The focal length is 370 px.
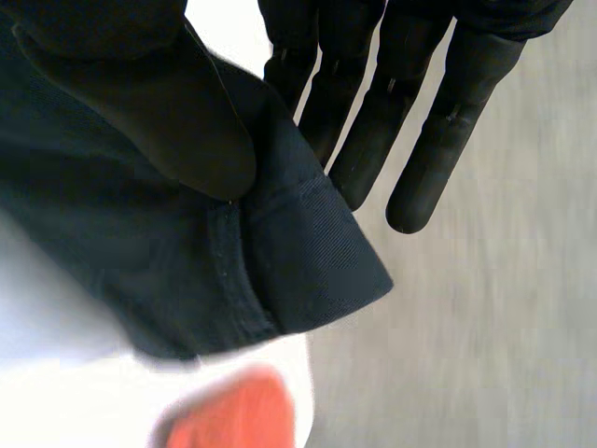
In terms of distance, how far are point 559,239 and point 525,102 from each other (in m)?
0.202

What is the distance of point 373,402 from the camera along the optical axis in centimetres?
60.9

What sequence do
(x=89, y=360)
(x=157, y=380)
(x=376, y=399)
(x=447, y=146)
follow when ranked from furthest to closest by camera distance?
(x=376, y=399) → (x=157, y=380) → (x=89, y=360) → (x=447, y=146)

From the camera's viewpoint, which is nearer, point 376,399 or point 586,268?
point 586,268

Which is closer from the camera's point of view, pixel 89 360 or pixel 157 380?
pixel 89 360

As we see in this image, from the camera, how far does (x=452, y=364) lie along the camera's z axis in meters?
0.566

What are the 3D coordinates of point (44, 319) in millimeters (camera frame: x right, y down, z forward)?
(-149, 59, 216)

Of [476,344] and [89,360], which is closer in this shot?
[89,360]

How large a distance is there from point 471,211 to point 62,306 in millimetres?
528

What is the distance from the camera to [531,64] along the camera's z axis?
52.1cm

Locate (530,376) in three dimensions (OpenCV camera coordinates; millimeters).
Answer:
(342, 227, 530)

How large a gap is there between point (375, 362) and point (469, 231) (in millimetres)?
261

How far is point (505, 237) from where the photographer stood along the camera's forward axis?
53.7 centimetres

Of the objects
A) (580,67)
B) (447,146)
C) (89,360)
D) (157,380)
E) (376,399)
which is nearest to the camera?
(447,146)

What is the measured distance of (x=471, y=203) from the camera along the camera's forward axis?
55.2 centimetres

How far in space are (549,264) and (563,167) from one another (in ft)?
0.453

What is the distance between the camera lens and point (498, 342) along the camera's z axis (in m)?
0.543

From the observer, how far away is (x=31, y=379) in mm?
205

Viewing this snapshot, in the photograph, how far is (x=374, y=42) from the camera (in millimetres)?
598

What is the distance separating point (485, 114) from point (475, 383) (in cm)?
40.6

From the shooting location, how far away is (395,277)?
0.593 metres

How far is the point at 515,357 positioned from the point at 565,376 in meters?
0.065

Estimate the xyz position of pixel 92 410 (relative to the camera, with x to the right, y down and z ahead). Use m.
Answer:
(-0.132, 0.124, 0.238)
